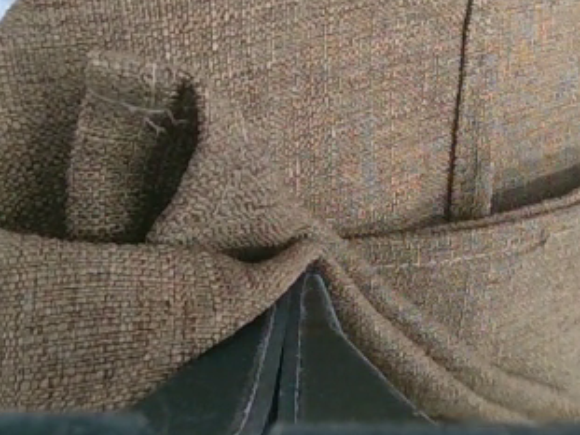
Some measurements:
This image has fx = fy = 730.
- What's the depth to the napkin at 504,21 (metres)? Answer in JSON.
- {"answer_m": 0.158}
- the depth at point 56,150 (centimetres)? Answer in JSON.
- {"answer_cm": 12.0}
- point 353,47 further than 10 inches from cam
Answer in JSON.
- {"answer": false}
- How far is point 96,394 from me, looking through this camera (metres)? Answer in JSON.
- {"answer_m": 0.110}
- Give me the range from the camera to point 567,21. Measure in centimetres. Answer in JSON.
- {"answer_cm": 16.9}
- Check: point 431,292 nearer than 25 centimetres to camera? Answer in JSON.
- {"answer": true}
